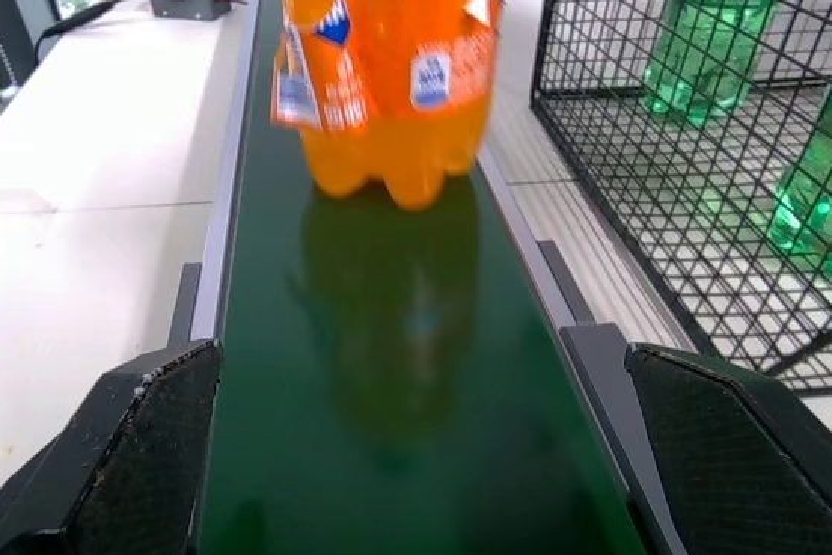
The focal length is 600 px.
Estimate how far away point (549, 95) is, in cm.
40.8
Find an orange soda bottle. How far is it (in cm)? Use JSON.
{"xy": [386, 61], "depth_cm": 16.3}
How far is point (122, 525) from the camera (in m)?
0.064
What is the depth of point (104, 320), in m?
0.271
